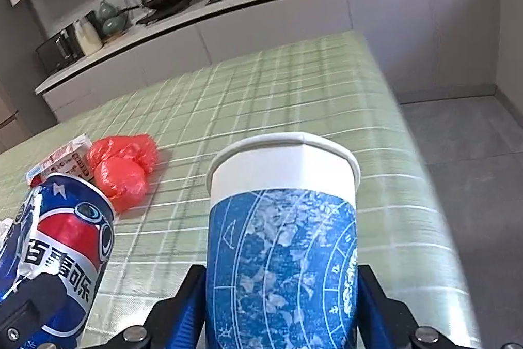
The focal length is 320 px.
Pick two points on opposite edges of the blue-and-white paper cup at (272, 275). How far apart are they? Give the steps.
Real span ≈ 4.5 cm
Edges: (207, 275), (356, 276)
Span in the image = √((356 - 207)² + (276 - 275)²) = 149 px
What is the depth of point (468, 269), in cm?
96.2
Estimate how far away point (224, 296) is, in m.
0.085
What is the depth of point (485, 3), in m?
1.153
